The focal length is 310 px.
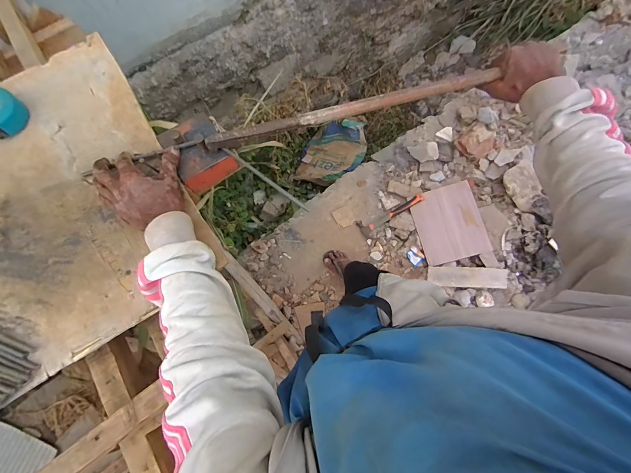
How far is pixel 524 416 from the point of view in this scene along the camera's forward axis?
176mm

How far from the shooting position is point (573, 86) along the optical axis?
0.436 meters

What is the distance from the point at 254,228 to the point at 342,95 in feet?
3.041

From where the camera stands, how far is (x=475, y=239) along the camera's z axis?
1.387 metres

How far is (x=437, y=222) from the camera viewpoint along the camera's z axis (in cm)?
143.5

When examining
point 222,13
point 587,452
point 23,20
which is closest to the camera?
point 587,452

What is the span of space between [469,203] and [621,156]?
3.542 feet

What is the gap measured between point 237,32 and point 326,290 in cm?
122.2

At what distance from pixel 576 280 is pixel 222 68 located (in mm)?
1488

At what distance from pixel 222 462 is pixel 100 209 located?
415mm

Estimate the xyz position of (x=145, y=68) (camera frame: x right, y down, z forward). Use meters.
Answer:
(-0.695, -0.686, 1.248)

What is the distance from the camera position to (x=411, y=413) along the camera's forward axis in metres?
0.205

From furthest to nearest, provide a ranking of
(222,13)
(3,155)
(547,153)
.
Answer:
(222,13) > (3,155) > (547,153)

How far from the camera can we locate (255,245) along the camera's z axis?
4.780 feet

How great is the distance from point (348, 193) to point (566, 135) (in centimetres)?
116.3

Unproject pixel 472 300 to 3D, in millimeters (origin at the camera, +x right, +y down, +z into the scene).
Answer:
(703, 285, 1365)

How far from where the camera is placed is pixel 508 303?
137.9 centimetres

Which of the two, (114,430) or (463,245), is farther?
(463,245)

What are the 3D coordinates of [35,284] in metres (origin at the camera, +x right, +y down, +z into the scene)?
(-0.409, 0.071, 0.446)

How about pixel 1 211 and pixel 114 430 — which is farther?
pixel 1 211

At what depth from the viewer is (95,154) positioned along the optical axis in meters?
0.505

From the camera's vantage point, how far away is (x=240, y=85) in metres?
1.491

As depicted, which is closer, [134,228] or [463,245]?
[134,228]
